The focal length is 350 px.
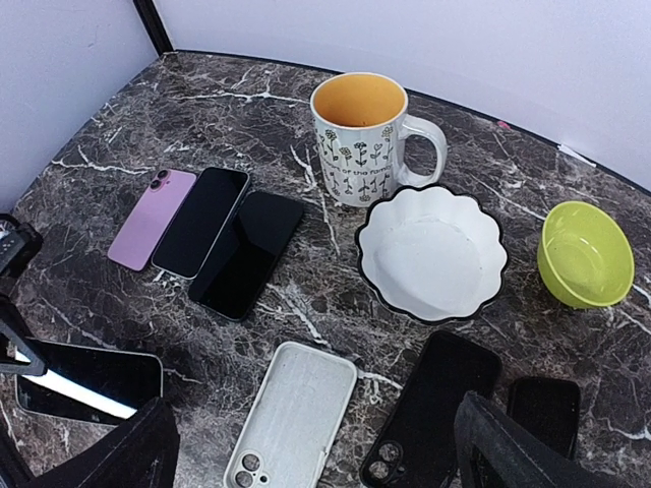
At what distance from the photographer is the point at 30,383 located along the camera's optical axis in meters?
0.22

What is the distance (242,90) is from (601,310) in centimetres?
57.7

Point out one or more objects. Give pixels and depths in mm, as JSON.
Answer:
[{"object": "white bowl", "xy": [432, 253], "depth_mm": 328}, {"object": "white case", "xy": [296, 417], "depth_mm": 275}, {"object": "green bowl", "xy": [587, 253], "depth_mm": 297}]

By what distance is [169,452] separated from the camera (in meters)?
0.09

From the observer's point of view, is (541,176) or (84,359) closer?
(84,359)

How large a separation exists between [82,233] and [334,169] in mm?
361

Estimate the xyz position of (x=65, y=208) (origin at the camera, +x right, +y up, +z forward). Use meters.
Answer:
(-0.392, 0.057, 0.448)

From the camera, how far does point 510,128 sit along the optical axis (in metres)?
0.42

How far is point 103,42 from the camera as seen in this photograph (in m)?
0.55

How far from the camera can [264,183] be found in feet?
1.35

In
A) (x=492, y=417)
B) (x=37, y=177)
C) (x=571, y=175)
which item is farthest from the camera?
(x=37, y=177)

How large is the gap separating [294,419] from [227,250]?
7.25 inches

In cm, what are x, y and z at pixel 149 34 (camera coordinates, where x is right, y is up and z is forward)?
(-38.5, 48.7, 64.0)

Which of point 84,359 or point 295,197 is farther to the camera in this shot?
point 295,197

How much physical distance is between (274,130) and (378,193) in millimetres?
193

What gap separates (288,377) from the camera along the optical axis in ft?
0.96

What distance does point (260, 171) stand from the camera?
42.0 cm

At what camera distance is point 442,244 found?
13.03 inches
